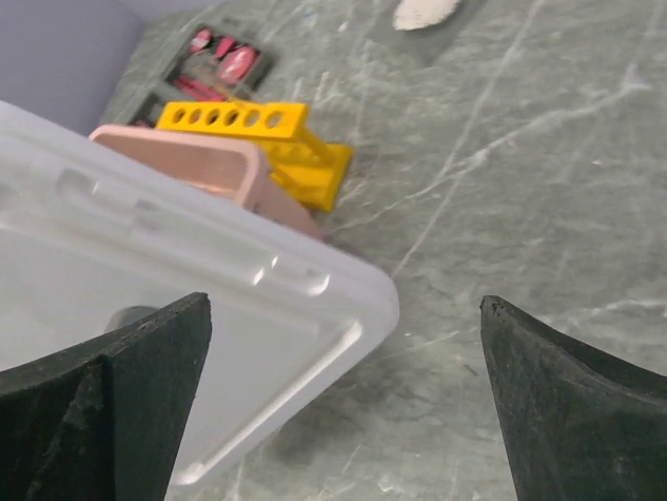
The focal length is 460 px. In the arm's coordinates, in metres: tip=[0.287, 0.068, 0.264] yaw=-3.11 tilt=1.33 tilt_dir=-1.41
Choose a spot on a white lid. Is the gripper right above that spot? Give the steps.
White lid: at (59, 236)
Where the gripper would land: (510, 389)
Gap right in the image ≈ -0.109 m
Gap up in the image ≈ 0.032 m
Image right, in the arm's axes = (cos(yaw), sin(yaw)) = (cos(-3.11), sin(-3.11)) = (-1.000, -0.032)
Image up, in the arm's axes = (-sin(yaw), cos(yaw)) = (0.032, -1.000)
Move = gap right × image right + gap up × image up = -0.109 × (-1.000, -0.032) + 0.032 × (0.032, -1.000) = (0.110, -0.029) m
Goal = tip + move = (0.287, 0.068) + (0.110, -0.029) = (0.397, 0.039) m
Distance to move = √(0.110² + (-0.029)²) = 0.114 m
Lined up (within 0.02 m)? 0.114 ≥ 0.02, so no
